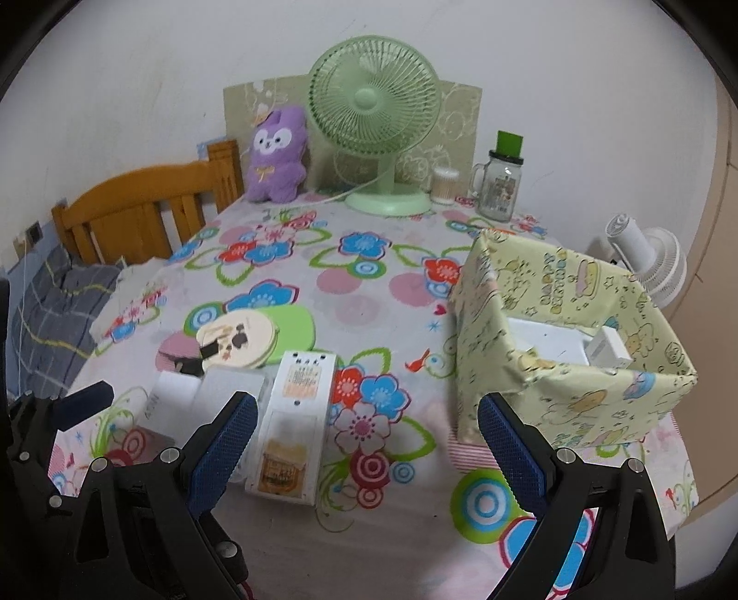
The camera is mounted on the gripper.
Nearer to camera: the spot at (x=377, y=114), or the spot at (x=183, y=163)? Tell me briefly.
Going with the spot at (x=377, y=114).
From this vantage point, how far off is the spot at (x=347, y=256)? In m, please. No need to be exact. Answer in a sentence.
It's roughly 0.38 meters from the lens.
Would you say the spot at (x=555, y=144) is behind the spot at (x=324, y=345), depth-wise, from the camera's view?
Yes.
